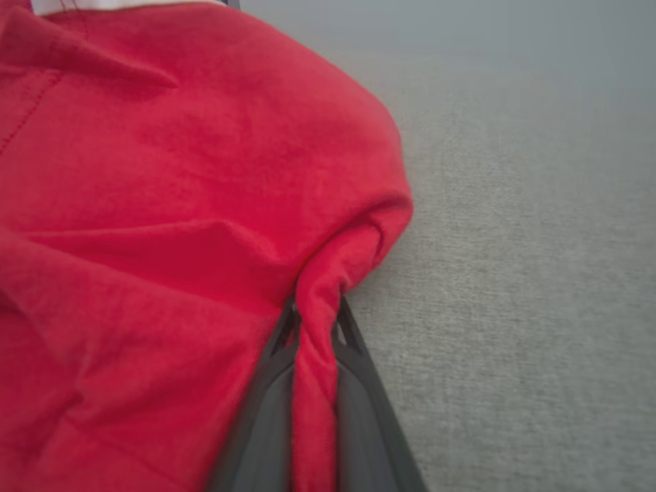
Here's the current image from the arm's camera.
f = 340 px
What's the depth of the garment seen at x=146, y=171 in this frame?

The garment seen at x=146, y=171 has a depth from the camera of 4.4 inches.

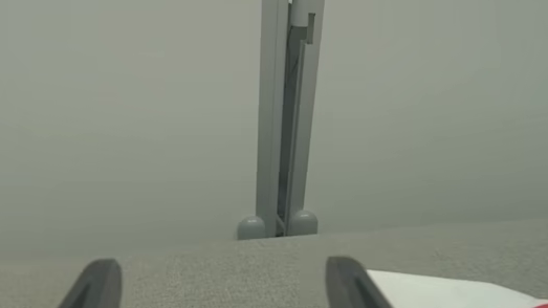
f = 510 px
What's the depth of pixel x=500, y=1 in this frame?

Pixel x=500, y=1 has a depth from the camera of 26.9 inches.

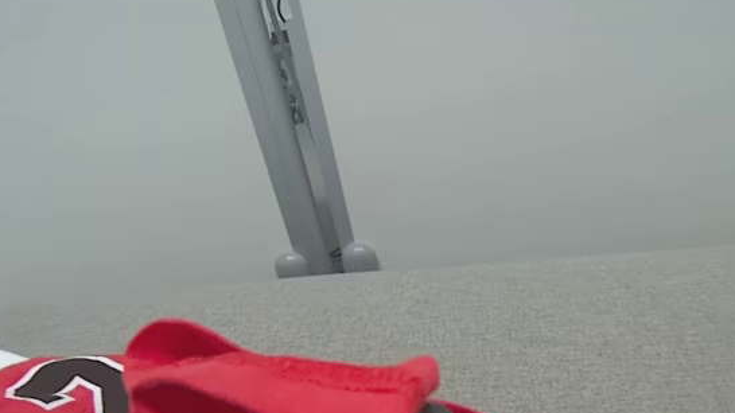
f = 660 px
What's the depth of pixel x=658, y=248 in this frame?

Pixel x=658, y=248 has a depth from the camera of 26.5 inches.

